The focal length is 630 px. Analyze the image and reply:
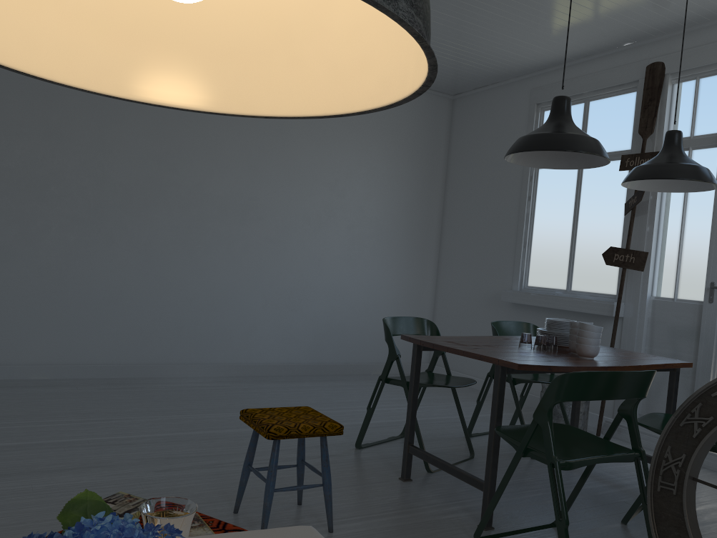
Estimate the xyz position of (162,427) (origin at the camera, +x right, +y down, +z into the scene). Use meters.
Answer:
(-1.48, 1.20, 4.78)

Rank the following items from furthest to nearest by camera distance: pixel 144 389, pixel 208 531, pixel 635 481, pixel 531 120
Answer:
pixel 531 120
pixel 144 389
pixel 635 481
pixel 208 531

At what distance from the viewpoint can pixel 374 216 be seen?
7865 millimetres

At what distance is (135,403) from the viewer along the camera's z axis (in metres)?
5.44

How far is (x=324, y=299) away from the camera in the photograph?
7.57 m

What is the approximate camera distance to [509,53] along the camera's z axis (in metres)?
6.61

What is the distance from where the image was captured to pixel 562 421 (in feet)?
18.4

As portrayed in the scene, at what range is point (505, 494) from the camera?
156 inches

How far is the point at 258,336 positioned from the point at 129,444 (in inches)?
115

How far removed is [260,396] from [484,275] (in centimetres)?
310

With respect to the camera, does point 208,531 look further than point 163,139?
No

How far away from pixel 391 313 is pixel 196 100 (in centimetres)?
714

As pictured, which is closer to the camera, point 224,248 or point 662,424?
point 662,424

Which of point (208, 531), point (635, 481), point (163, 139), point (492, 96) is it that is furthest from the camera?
point (492, 96)

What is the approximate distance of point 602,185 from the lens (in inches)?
248

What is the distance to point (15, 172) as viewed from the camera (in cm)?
588

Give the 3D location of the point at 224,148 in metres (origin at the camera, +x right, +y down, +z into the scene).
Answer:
(-1.44, -1.30, 6.87)

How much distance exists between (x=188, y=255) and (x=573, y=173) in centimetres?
414

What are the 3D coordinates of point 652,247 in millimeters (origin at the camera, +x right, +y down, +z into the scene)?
(2649, -193, 5714)

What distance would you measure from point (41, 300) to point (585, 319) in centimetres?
528

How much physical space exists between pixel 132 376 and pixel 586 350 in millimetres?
4606

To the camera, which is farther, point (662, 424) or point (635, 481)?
point (635, 481)

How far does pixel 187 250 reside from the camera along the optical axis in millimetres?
6719
